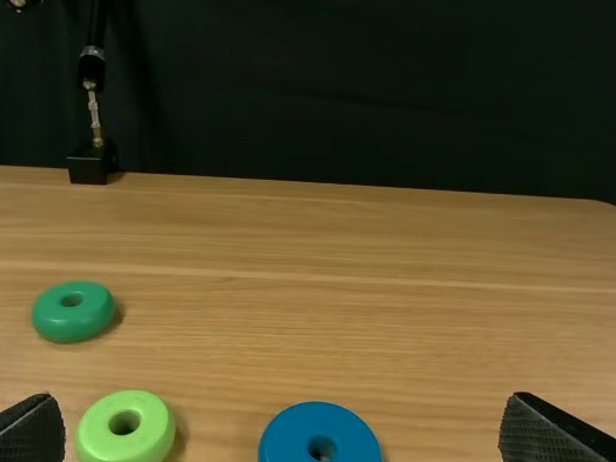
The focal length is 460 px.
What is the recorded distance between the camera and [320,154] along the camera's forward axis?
70.6 cm

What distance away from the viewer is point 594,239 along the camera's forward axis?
54.9 cm

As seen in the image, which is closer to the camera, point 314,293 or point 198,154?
point 314,293

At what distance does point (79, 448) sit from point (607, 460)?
0.797 feet

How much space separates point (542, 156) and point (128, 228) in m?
0.595

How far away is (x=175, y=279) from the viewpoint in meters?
0.400

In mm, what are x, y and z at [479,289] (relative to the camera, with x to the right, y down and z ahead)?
(158, 55, 430)

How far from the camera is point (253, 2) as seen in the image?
0.618 metres

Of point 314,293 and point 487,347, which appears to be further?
point 314,293

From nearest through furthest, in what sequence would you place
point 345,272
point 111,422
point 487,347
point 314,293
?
point 111,422 → point 487,347 → point 314,293 → point 345,272

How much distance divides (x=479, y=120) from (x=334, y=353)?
1.584 feet

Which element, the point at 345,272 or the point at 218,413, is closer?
the point at 218,413

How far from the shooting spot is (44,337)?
319 millimetres

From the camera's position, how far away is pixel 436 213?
1.887 feet

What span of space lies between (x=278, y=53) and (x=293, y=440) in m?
0.541

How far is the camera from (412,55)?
64.4 centimetres

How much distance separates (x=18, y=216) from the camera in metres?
0.473

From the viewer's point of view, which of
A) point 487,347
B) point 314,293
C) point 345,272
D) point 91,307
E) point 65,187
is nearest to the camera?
point 91,307

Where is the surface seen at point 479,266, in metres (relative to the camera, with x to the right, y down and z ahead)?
(0.171, 0.036, 0.469)

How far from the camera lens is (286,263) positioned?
0.439 meters

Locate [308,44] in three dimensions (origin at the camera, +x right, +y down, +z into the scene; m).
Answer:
(0.000, -0.257, 0.639)

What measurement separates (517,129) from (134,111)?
1.856ft

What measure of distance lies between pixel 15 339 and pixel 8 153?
0.488 metres
